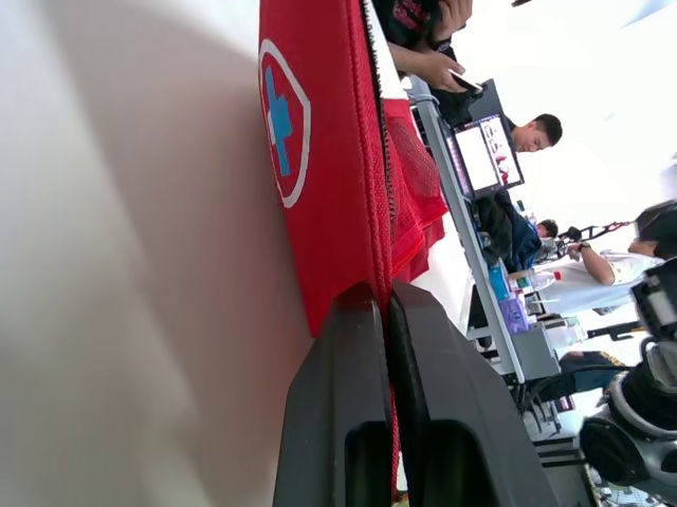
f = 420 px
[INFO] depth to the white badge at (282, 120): 131 mm.
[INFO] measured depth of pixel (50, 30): 110 mm.
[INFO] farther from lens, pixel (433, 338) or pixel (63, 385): Pixel (63, 385).
